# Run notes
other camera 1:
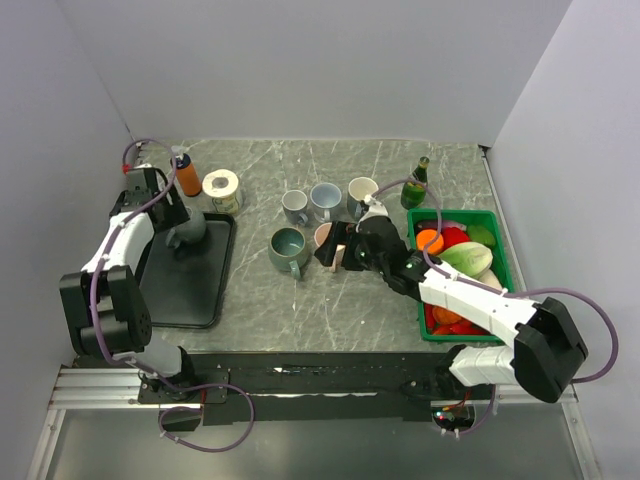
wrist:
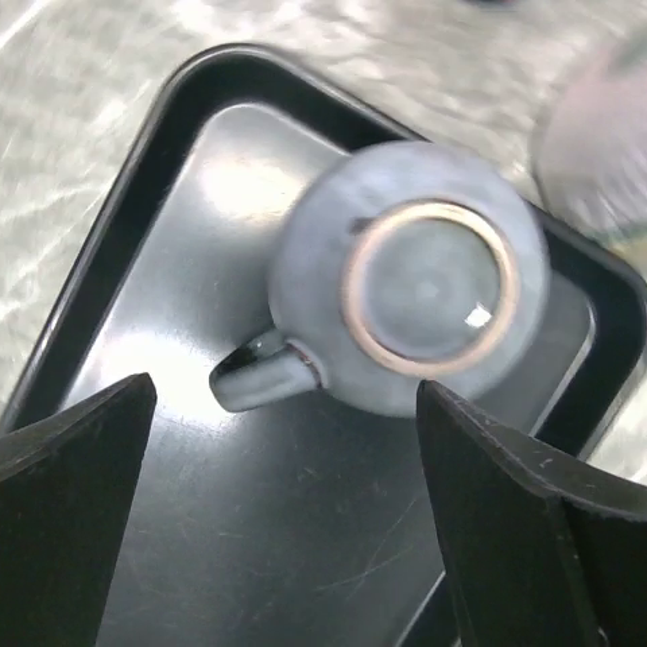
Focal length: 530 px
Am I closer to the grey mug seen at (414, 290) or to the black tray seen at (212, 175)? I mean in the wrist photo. grey mug
